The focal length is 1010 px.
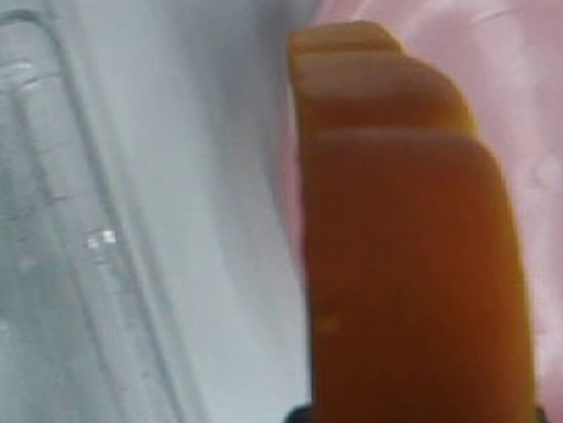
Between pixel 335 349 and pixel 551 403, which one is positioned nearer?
pixel 335 349

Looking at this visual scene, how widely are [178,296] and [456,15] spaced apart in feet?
0.444

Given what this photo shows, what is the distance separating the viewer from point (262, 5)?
0.345 meters

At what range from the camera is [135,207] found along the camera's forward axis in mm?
338

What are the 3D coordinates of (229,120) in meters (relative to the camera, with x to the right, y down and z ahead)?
(-0.017, -0.030, 0.344)

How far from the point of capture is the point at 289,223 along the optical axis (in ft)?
1.126

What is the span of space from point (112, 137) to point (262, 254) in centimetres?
6.2

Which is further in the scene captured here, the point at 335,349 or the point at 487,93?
the point at 487,93

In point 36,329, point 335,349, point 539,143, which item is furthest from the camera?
point 539,143

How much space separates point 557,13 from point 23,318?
20.9 centimetres

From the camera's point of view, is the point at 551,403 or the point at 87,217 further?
the point at 551,403

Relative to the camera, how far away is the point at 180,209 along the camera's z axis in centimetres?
34.1

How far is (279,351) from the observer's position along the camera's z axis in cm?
34.8

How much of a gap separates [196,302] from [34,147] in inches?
2.78

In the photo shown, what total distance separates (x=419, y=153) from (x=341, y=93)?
0.074 ft

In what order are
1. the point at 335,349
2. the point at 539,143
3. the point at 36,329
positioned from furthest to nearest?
the point at 539,143 → the point at 36,329 → the point at 335,349

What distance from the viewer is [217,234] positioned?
343 mm

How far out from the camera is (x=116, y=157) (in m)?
0.336

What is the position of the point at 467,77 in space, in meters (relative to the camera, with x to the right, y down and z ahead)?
(0.065, -0.047, 0.353)

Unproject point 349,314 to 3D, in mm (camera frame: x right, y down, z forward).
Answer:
(5, 8, 80)

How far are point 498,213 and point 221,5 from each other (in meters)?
0.270

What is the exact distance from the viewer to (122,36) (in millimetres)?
337

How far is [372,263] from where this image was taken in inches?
3.22
